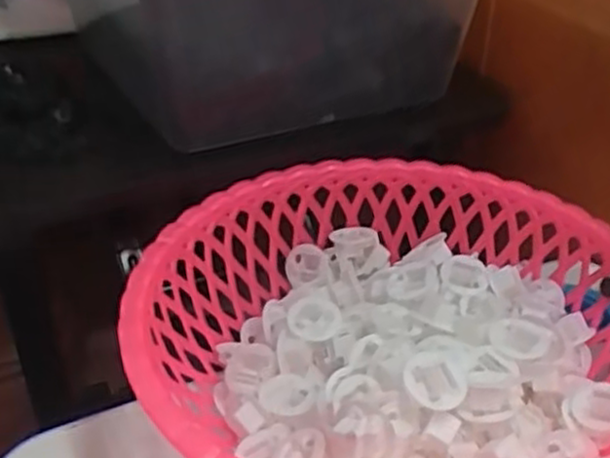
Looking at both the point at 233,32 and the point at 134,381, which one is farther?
the point at 233,32

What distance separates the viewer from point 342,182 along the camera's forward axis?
21.71 inches

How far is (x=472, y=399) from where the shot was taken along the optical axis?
1.262ft

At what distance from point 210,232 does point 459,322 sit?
167 millimetres

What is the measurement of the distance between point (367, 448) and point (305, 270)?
0.202 meters

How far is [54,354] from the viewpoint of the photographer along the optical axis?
56.3 centimetres

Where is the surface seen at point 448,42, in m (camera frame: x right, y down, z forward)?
(0.122, -0.156, 0.646)

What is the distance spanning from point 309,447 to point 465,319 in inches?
4.98

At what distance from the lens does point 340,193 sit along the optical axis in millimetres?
555

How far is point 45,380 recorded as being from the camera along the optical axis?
0.577m

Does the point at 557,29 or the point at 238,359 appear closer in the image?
the point at 238,359

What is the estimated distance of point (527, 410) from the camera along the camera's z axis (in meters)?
0.399

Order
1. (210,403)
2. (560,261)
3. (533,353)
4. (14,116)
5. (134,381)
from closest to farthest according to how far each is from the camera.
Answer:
(134,381), (533,353), (210,403), (560,261), (14,116)

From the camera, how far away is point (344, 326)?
1.531ft

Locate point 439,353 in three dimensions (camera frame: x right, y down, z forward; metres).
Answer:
(0.071, 0.066, 0.396)

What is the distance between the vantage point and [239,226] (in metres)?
0.515

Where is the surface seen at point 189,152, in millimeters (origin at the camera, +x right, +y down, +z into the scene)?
(-81, -54, 555)

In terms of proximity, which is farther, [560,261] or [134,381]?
[560,261]

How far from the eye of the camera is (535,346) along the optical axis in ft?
1.349

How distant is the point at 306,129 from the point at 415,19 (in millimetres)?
124

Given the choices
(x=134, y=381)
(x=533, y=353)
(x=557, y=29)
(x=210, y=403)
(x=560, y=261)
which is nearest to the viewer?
(x=134, y=381)

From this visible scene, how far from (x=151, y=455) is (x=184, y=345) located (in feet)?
0.225

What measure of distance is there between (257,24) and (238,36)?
0.055ft
